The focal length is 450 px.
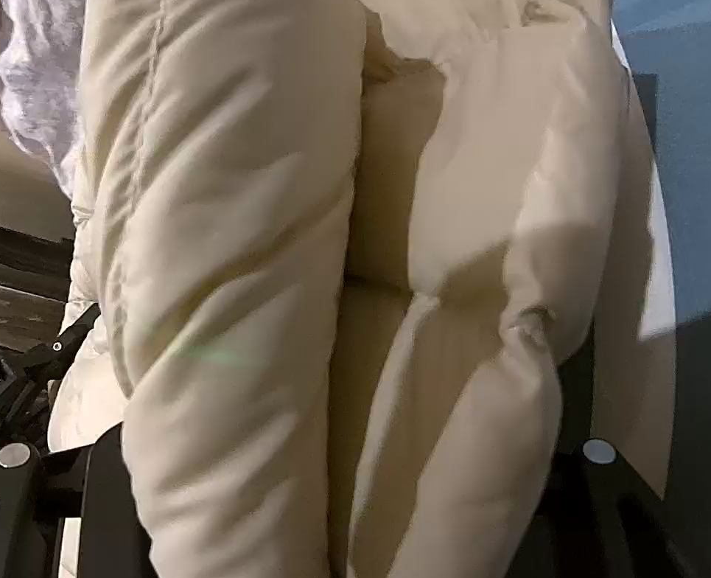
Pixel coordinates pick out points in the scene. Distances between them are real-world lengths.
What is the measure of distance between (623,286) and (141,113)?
114 mm

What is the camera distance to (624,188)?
10.7cm

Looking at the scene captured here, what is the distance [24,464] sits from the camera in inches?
2.50

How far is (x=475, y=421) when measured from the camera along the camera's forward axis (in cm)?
5.7

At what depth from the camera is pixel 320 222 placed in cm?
6.2

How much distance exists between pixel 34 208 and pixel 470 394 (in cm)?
135.5

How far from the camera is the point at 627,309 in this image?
0.102m

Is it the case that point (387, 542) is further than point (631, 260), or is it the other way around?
point (631, 260)

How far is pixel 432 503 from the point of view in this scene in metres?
0.058

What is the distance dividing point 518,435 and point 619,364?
0.210ft

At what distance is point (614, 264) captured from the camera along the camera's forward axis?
10.7 cm

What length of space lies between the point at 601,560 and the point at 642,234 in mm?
81

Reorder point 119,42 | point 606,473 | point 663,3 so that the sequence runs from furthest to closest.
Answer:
point 663,3 → point 606,473 → point 119,42

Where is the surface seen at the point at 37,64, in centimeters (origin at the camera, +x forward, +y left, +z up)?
(33.8, 32.5, 22.2)

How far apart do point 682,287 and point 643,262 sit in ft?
0.044

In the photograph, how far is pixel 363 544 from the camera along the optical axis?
0.201 feet

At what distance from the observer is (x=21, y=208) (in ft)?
3.367

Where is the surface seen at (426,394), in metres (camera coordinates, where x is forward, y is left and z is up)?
(0.061, -0.010, -0.015)

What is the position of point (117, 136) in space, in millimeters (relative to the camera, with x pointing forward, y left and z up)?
(54, 33, 21)

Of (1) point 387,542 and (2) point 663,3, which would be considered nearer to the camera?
(1) point 387,542

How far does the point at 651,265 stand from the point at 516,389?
71 millimetres

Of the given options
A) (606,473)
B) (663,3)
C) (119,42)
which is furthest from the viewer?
(663,3)

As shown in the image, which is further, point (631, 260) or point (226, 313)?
point (631, 260)
